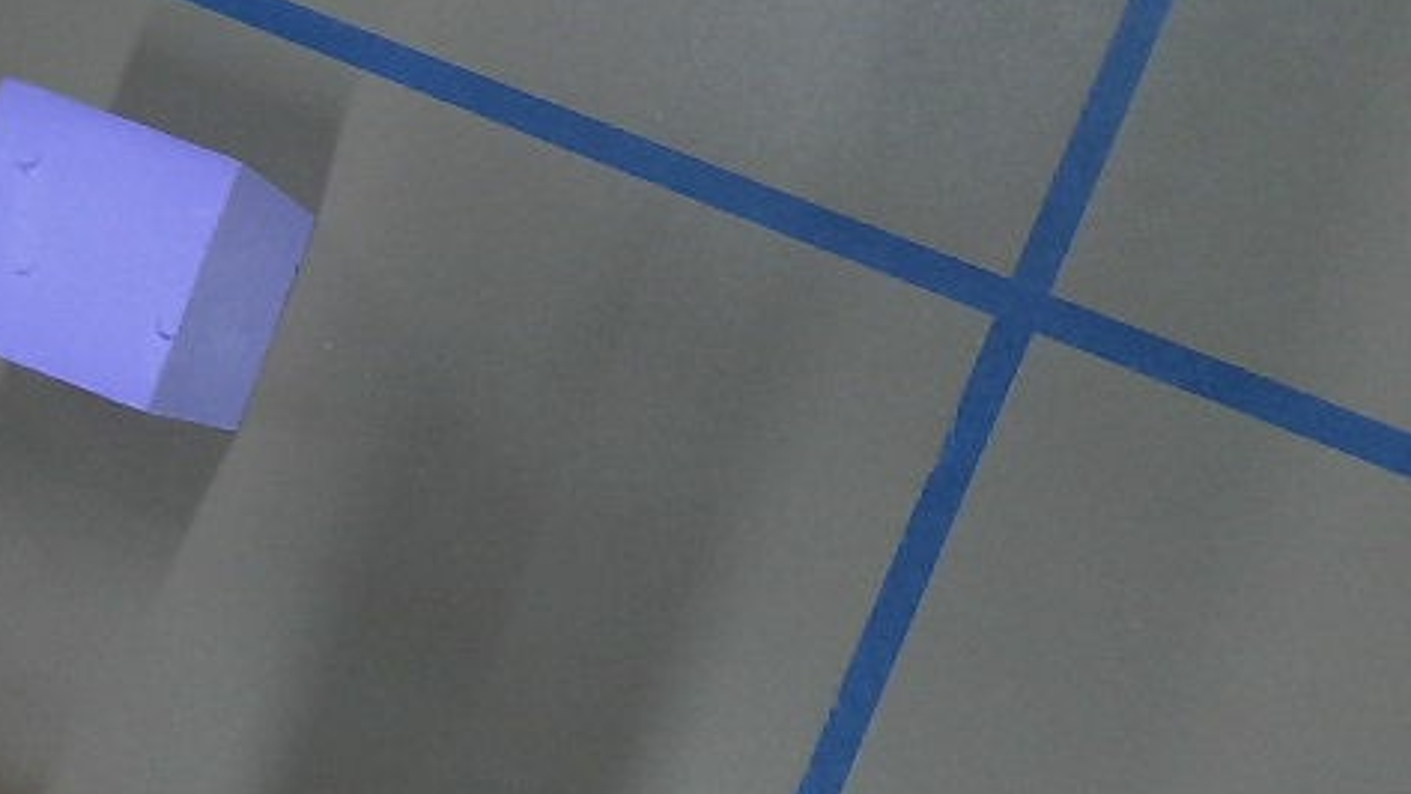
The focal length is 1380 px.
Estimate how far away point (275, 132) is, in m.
0.365
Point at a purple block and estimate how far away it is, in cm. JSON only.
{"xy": [117, 258], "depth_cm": 30.5}
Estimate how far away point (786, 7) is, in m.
0.352
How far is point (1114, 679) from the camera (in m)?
0.333
